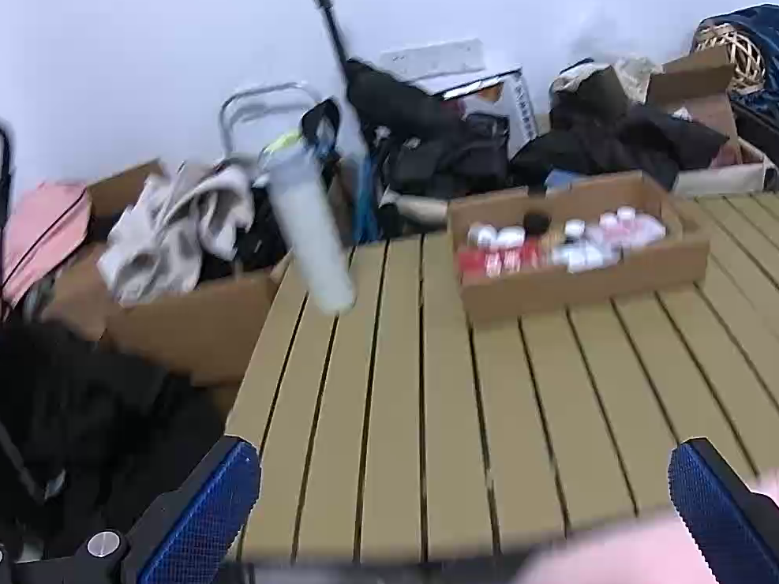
The white bottle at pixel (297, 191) is fixed in place; which horizontal direction should the shallow cardboard box at pixel (669, 263) be shifted to reach it?
=> Left.
At a 4.5 inches opening, is the white bottle too wide for the gripper fingers? Answer yes or no.
=> No.
